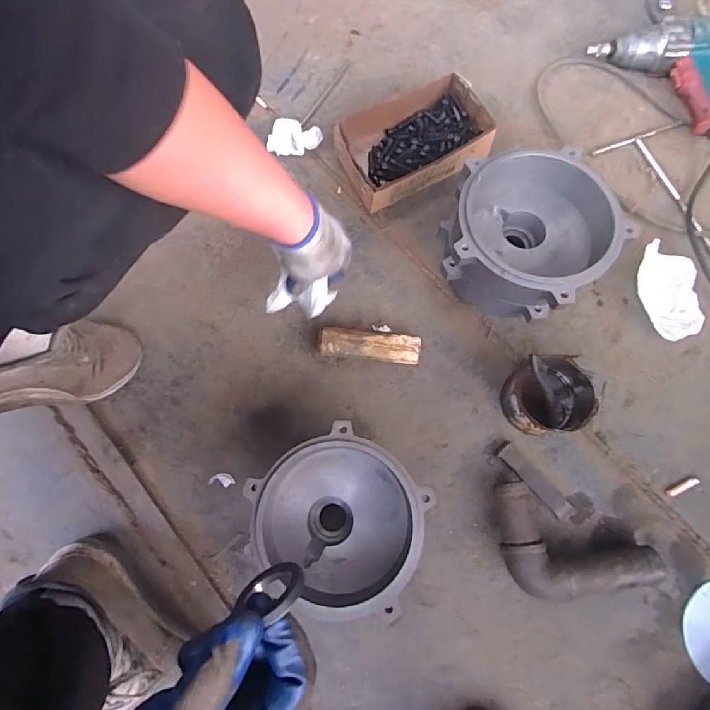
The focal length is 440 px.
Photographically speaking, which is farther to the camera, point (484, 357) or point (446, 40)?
point (446, 40)

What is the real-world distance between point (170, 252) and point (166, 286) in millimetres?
59

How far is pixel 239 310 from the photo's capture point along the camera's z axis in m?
0.689

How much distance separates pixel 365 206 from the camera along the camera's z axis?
720 millimetres

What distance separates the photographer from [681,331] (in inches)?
25.85

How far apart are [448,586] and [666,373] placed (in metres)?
0.452

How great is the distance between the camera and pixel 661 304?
26.34 inches

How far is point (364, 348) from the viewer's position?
0.627m

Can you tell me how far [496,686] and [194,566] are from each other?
1.360ft

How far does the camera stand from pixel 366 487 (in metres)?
0.557

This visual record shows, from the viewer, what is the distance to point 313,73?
2.660ft

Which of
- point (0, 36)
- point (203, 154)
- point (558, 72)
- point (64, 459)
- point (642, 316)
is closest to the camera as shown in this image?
point (0, 36)

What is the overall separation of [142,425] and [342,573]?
1.176ft

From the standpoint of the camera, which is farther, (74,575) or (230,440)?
(230,440)

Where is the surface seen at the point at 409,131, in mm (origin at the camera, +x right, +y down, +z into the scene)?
(93, -382, 749)

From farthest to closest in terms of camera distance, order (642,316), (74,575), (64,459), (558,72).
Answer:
(558,72) > (642,316) > (64,459) > (74,575)

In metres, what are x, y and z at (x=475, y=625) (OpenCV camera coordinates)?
(0.157, 0.350, 0.569)

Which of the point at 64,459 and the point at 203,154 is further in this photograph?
the point at 64,459

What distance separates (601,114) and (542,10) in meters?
0.260

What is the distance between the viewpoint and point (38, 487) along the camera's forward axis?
24.15 inches

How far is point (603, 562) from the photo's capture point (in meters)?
0.543

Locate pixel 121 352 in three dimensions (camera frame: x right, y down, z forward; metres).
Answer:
(-0.339, -0.004, 0.638)

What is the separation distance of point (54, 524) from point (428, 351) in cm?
57.5
